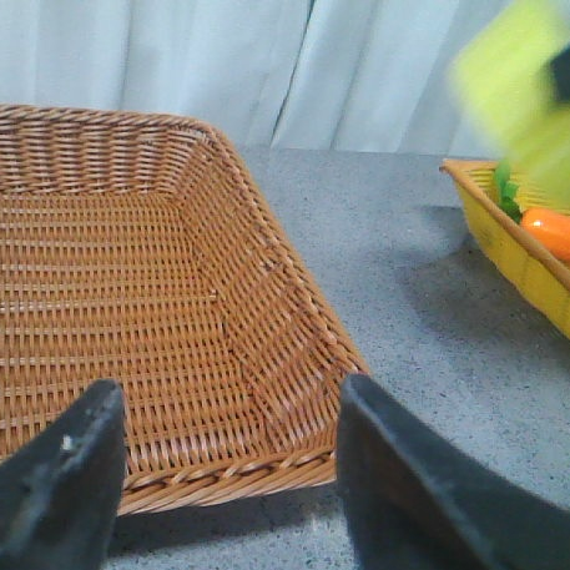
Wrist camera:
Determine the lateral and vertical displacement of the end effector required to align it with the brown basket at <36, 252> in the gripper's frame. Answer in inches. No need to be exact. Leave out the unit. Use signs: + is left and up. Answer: [5, -2]
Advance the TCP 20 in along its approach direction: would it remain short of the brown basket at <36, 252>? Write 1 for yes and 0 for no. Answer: 0
